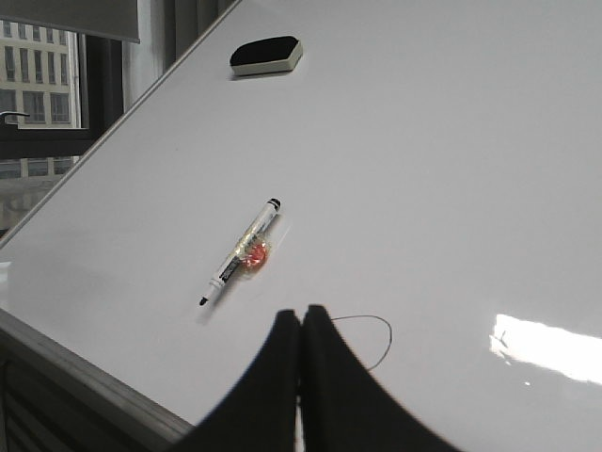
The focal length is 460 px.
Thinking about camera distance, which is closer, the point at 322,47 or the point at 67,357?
the point at 67,357

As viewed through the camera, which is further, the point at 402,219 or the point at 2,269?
the point at 2,269

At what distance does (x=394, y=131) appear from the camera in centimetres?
52.6

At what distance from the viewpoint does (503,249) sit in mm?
389

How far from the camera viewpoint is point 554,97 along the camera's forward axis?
0.469m

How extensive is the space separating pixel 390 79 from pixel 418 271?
29.0 centimetres

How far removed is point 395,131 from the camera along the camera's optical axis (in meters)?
0.525

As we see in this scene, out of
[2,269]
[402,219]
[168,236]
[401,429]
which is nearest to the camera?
[401,429]

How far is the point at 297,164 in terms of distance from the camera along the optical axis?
552 mm

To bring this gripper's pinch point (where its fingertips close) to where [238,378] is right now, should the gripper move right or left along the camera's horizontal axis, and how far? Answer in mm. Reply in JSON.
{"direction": "left", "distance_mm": 58}

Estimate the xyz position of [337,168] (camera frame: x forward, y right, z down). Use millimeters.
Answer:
(522, 37, -54)

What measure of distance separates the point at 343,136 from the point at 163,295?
275mm

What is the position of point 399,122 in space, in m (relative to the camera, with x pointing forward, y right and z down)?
(0.532, 0.109, -0.107)

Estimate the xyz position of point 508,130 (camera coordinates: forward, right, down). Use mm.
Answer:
(465, 204, -86)

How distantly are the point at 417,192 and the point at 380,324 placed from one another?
5.64 inches

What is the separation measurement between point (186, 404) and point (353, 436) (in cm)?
38.1

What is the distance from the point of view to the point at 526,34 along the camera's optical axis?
1.795ft

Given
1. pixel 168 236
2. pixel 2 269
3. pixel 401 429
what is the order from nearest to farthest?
1. pixel 401 429
2. pixel 168 236
3. pixel 2 269

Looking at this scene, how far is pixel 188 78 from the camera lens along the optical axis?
2.630 feet

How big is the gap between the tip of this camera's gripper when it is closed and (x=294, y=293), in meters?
0.323

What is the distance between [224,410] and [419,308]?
333 millimetres

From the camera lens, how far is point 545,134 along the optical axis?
1.462ft

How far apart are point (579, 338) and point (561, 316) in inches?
0.75

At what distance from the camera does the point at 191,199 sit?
1.917 ft

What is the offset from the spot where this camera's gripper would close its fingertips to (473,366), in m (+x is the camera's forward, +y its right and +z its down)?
(0.223, 0.123, 0.079)

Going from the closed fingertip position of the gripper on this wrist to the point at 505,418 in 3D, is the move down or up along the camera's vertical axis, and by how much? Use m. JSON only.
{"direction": "down", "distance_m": 0.104}
